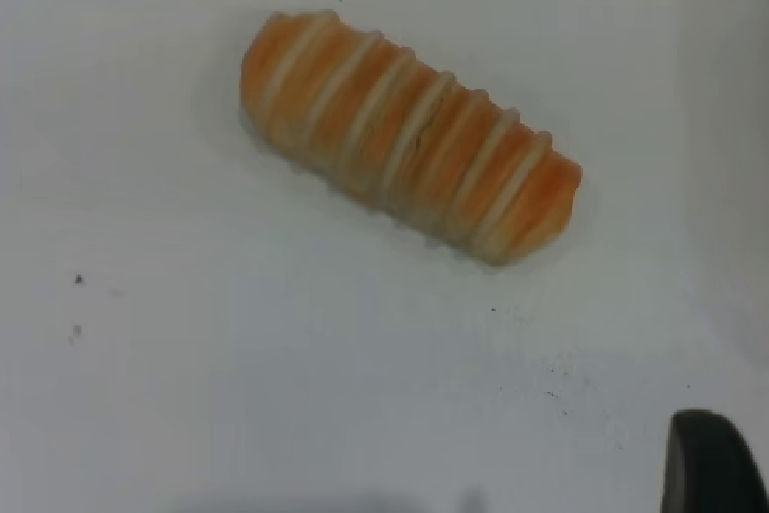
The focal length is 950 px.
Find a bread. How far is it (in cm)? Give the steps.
Position in the image: (418, 145)
Opposite edges: (249, 48), (564, 226)
Span in pixels = √((564 - 249)² + (226 - 48)²) = 362 px
Actual span ≈ 13.2 cm
Distance from the camera = focal length · actual span / span in pixels = 950 · 13.2 / 362 = 34.6 cm
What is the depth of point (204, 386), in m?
0.342
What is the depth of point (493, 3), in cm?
41.5
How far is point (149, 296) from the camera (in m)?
0.350
